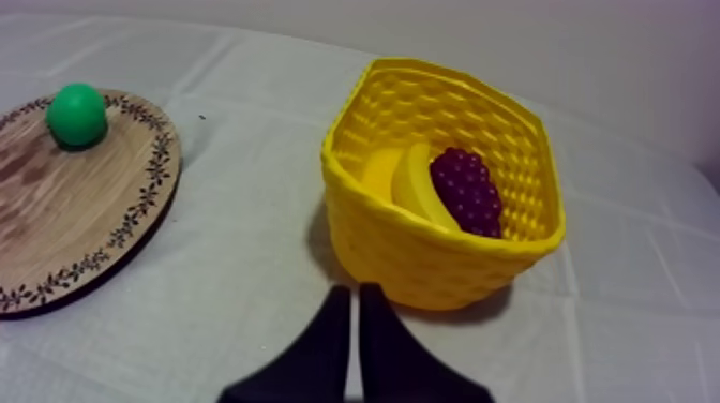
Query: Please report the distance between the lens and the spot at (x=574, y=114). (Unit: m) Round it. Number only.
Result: 0.64
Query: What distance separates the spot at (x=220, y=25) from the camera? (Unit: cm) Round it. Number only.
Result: 59
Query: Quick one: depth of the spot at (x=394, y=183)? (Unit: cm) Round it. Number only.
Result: 39
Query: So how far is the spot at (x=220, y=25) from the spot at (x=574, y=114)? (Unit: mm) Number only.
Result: 600
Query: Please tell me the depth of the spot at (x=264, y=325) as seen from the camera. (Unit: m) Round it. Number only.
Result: 0.28
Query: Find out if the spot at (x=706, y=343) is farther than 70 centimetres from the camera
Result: No
